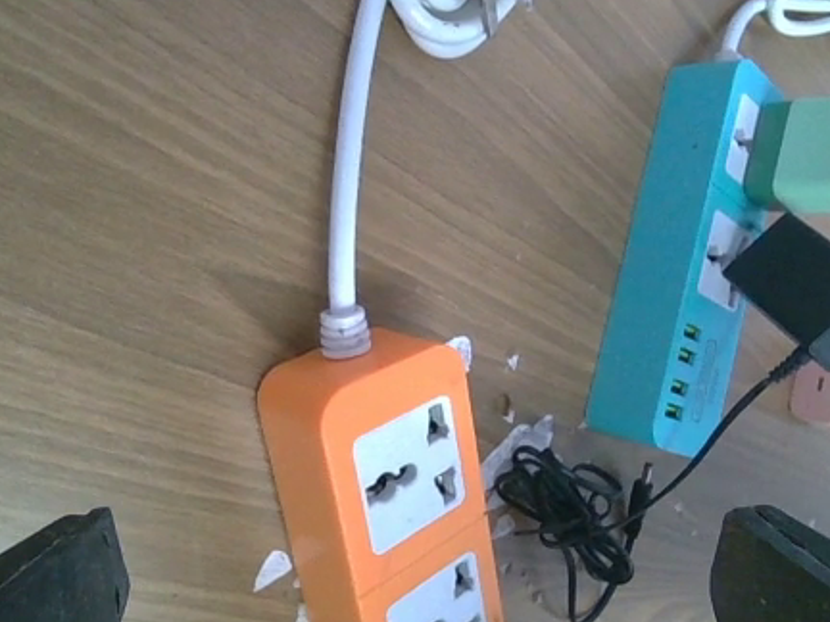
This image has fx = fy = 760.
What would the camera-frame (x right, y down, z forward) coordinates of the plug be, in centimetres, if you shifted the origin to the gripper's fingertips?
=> [14.3, -3.3, 17.1]
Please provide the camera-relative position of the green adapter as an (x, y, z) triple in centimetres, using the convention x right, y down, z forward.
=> [15.5, -4.9, 27.9]
